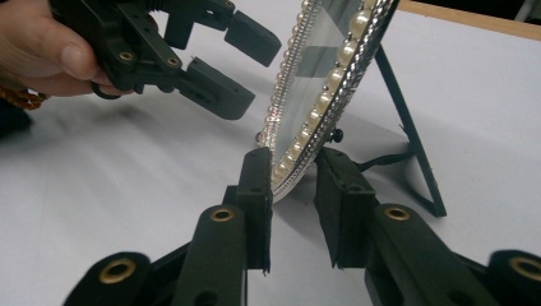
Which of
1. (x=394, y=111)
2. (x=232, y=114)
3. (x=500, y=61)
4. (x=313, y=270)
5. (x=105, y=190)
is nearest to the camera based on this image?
(x=313, y=270)

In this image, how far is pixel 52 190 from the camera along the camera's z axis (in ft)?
0.655

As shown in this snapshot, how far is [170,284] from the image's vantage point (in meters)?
0.061

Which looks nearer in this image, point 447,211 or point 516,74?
point 447,211

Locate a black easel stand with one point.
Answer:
(408, 137)

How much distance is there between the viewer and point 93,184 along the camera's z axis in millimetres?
201

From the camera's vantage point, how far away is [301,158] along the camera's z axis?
0.097 meters

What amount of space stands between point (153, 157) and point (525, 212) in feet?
0.823

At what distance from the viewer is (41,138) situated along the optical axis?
0.240 m

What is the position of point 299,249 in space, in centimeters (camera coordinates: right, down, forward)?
(1.7, 5.5, 15.8)

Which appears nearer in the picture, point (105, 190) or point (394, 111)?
point (105, 190)

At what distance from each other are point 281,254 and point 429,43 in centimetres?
29.1

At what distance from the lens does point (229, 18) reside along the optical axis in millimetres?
201

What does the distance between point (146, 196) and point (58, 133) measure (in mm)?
125

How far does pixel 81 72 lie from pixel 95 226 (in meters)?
0.096

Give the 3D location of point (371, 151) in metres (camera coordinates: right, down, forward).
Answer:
(0.076, -0.001, 0.205)

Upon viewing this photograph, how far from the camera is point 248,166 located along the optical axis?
0.090m

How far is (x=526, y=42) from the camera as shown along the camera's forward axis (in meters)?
0.296
